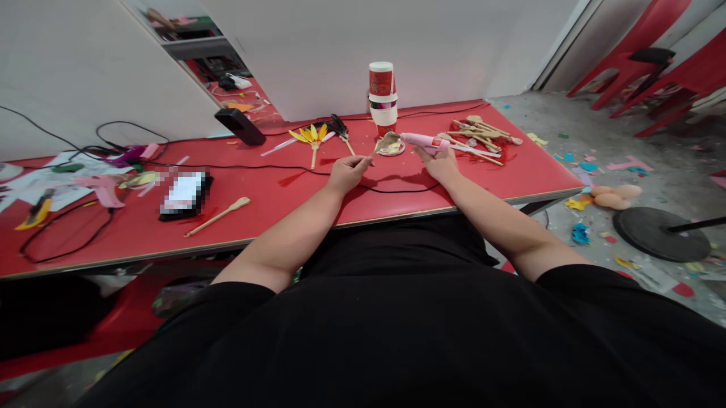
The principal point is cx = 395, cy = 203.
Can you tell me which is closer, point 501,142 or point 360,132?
point 501,142

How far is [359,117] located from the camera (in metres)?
0.679

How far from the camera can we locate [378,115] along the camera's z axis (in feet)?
1.670

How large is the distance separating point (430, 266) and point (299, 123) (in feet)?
2.560

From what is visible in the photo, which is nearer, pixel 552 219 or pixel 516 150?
pixel 516 150

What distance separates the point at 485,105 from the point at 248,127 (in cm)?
81.7

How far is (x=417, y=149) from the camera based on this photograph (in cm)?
42.2

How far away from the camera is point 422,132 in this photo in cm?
60.2

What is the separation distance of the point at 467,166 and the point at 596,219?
1.284 meters

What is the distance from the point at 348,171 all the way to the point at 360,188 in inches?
3.27

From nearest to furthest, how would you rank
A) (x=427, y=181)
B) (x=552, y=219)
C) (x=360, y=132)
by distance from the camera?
(x=427, y=181), (x=360, y=132), (x=552, y=219)

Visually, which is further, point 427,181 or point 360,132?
point 360,132

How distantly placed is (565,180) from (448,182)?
1.068ft

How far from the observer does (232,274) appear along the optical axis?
0.275m

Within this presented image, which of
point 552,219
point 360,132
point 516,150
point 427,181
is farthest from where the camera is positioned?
point 552,219

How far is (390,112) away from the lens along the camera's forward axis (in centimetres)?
50.5

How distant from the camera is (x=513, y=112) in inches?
74.16

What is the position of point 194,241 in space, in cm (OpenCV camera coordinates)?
(-45.7, 11.5, 42.0)

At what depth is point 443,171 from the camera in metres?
0.404

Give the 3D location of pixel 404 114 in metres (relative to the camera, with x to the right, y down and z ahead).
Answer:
(0.035, -0.426, 0.668)

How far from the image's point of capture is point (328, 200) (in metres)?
0.388

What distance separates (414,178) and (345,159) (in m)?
0.183

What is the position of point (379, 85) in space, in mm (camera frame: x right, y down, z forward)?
(-38, -366, 436)
